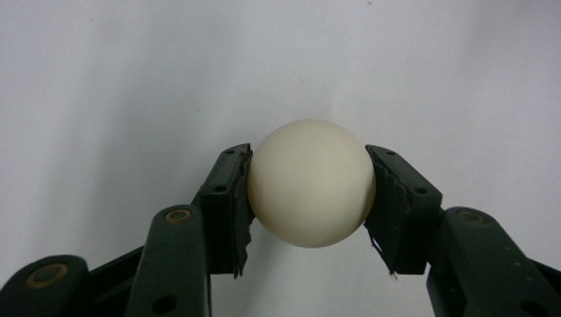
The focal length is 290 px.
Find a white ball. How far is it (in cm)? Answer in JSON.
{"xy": [310, 177], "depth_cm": 6.8}
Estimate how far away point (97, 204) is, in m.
0.140
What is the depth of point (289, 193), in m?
0.068
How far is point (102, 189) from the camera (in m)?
0.140
